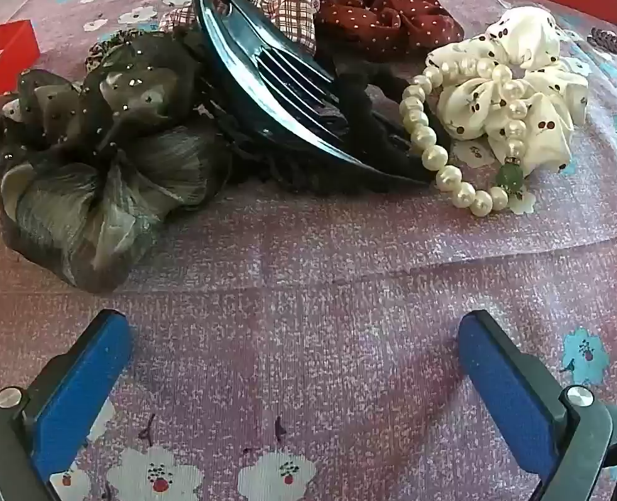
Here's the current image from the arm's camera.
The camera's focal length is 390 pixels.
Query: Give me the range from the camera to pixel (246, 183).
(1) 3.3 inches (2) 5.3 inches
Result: (2)
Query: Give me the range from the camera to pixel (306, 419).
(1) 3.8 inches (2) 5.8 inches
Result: (1)
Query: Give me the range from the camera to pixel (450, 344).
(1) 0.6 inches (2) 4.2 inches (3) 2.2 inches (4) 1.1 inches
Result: (2)
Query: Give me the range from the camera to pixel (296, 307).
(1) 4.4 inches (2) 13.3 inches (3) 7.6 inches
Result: (1)
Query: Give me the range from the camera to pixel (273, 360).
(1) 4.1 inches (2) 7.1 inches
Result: (1)
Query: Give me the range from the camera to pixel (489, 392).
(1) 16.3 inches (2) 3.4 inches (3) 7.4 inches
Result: (2)
